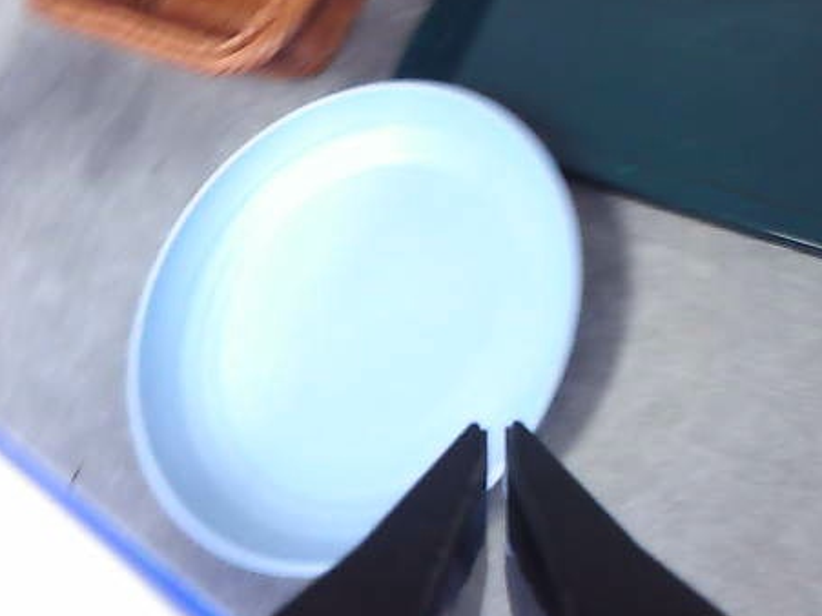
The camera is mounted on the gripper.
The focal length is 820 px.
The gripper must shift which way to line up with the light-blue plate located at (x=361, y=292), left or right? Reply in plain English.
Relative to the end effector, the light-blue plate located at (x=361, y=292) falls on the left.
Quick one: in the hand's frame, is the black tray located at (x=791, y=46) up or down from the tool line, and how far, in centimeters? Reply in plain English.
The TCP, moving up or down in the gripper's own frame to center on the black tray located at (x=791, y=46), needs to go 3.1 cm up.
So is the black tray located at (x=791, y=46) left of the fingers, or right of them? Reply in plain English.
For alignment with the black tray located at (x=791, y=46), the direction of travel is right.
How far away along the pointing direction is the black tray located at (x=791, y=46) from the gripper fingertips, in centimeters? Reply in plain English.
The axial distance from the jaws to the black tray located at (x=791, y=46) is 21.2 cm.
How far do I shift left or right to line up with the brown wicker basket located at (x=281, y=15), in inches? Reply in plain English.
To line the gripper up with the brown wicker basket located at (x=281, y=15), it needs to move 3.5 in to the left.
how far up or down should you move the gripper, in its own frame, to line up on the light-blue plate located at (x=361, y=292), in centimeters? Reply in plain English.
The up/down offset of the light-blue plate located at (x=361, y=292) from the tool axis, in the gripper's frame, is 7.1 cm down.
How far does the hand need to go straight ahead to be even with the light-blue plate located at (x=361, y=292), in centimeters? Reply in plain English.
Ignoring sideways offset, the light-blue plate located at (x=361, y=292) is ahead of the fingertips along the approach axis by 21.4 cm.
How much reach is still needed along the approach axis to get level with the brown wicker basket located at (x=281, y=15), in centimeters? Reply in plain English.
The axial distance from the jaws to the brown wicker basket located at (x=281, y=15) is 25.4 cm.
